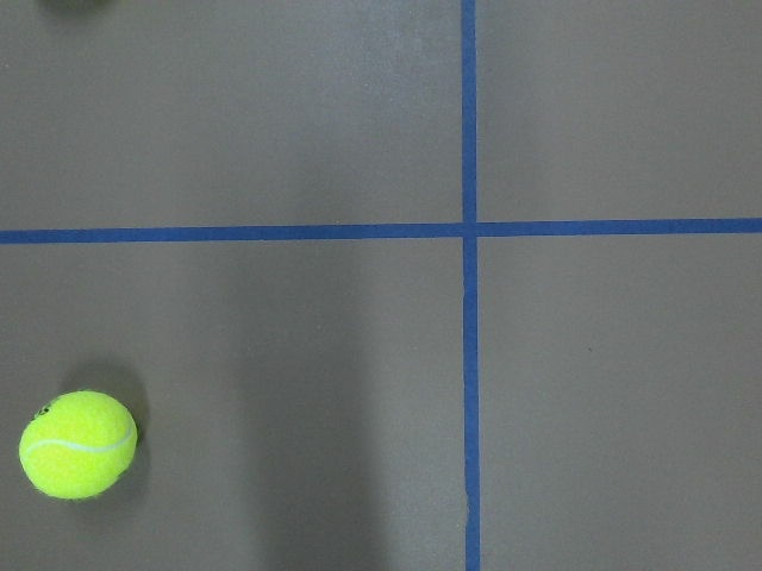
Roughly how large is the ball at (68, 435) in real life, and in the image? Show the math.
Actual size ≈ 6.6 cm
Endpoints: (41, 408), (115, 482)
Size in the image = √((115 - 41)² + (482 - 408)²) = 105 px
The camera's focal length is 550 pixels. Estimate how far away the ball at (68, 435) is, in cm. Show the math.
Distance = focal length × actual size / size in the image = 550 × 6.6 / 105 = 34.6 cm
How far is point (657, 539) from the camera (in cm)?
37.7
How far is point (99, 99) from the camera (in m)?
0.406
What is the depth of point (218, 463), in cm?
39.5
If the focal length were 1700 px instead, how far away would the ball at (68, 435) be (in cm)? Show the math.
Distance = focal length × actual size / size in the image = 1700 × 6.6 / 105 = 106.9 cm
